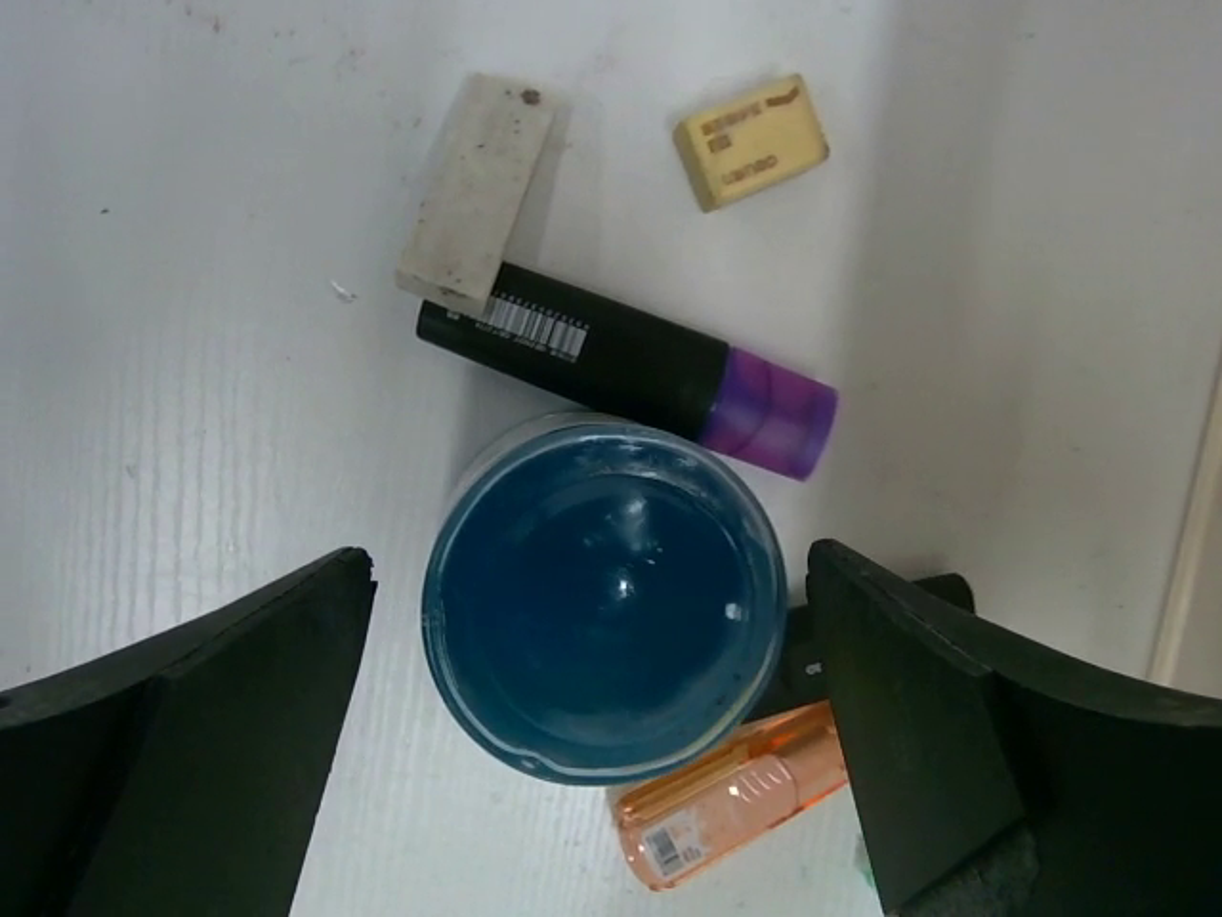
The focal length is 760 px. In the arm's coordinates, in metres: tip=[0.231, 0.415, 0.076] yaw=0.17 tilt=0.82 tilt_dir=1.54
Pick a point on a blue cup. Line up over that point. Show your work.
Blue cup: at (604, 581)
Where the gripper would land: (588, 561)
Gap right in the image ≈ -0.001 m
Gap up in the image ≈ 0.000 m
Image right, in the arm's axes = (cos(yaw), sin(yaw)) = (cos(0.17), sin(0.17)) = (0.986, 0.169)
Image up, in the arm's axes = (-sin(yaw), cos(yaw)) = (-0.169, 0.986)
Move = gap right * image right + gap up * image up = -0.001 * (0.986, 0.169) + 0.000 * (-0.169, 0.986) = (-0.001, 0.000) m
New position = tip + move = (0.231, 0.415) + (-0.001, 0.000) = (0.230, 0.415) m
Distance to move = sqrt((-0.001)^2 + 0.000^2) = 0.001 m
Lined up already (within 0.02 m)? 0.001 < 0.02, so yes
